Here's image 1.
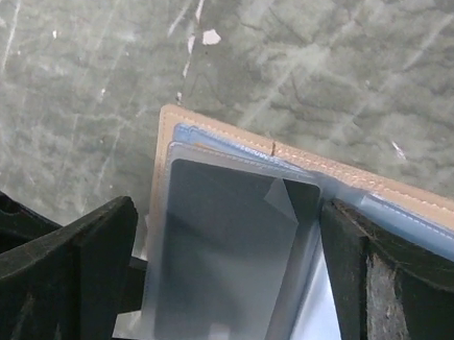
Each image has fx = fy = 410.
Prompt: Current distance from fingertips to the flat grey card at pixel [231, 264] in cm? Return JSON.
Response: {"result_cm": 2.8}

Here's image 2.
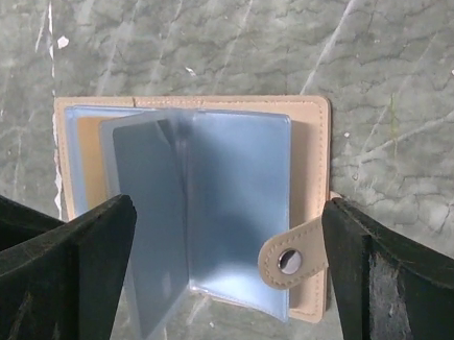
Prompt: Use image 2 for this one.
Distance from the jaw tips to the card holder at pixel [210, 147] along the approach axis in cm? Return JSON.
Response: {"result_cm": 4.4}

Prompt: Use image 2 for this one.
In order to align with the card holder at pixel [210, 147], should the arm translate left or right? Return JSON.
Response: {"result": "left"}

